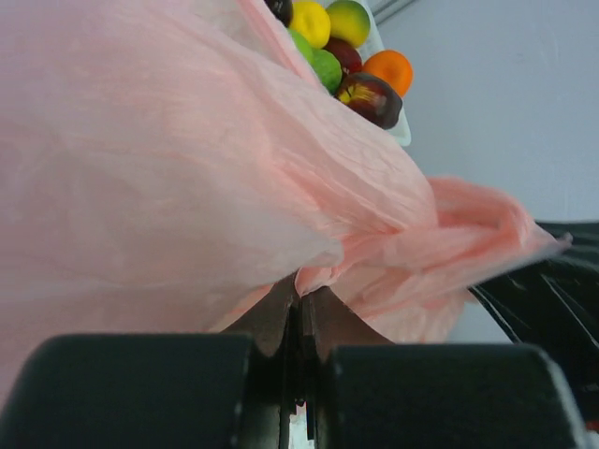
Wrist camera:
Input: Find the depth of the spot at pixel (104, 354). Answer in cm. Format: JSON
Output: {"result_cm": 3.3}
Input: Find the depth of the spot at pixel (500, 208). Answer in cm. Format: JSON
Output: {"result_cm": 13.7}
Input: Find the depth of the spot at pixel (458, 138). Answer in cm. Format: JSON
Output: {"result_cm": 67.9}
Input: Find the depth of the spot at pixel (177, 389). Answer in cm. Format: JSON
Output: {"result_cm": 3.1}
Input: Find the depth of the spot at pixel (437, 24). Answer in cm. Format: JSON
Output: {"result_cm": 68.5}
Input: Find the depth of the spot at pixel (467, 156). Answer in cm. Format: JSON
Output: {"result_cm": 67.3}
